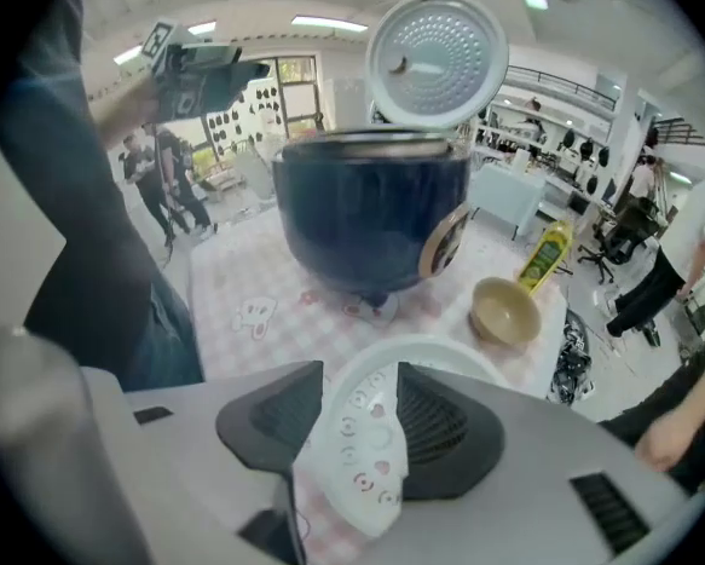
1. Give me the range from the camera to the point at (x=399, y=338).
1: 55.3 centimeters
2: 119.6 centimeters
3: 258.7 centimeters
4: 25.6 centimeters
4
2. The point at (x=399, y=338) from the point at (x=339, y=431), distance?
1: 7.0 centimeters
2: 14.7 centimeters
2
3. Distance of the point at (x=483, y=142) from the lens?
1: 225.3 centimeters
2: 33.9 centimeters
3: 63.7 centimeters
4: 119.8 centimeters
1
